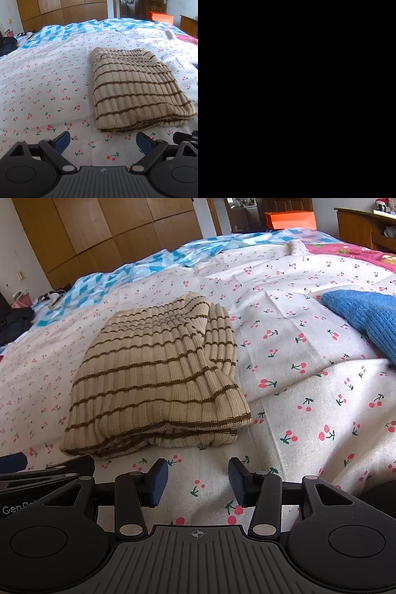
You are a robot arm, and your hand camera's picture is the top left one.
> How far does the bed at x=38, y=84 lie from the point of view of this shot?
31.3 centimeters
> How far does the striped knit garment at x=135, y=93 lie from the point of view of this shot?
19.6 centimeters
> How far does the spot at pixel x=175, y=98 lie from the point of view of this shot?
19.2 centimeters
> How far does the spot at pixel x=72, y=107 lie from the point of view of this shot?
23.3 centimeters
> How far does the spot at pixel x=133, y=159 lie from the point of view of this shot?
15.4 centimeters
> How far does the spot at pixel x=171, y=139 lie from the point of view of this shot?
16.3 centimeters
